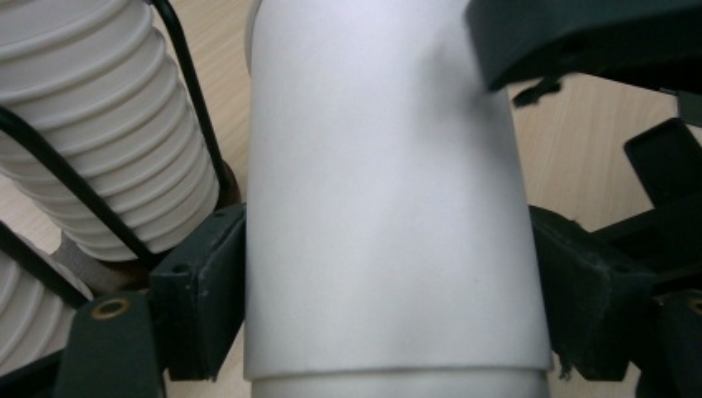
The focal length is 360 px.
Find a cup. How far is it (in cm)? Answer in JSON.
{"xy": [389, 206], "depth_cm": 6.5}
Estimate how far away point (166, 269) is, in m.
0.07
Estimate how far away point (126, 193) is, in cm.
16.2
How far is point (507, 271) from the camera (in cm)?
6.5
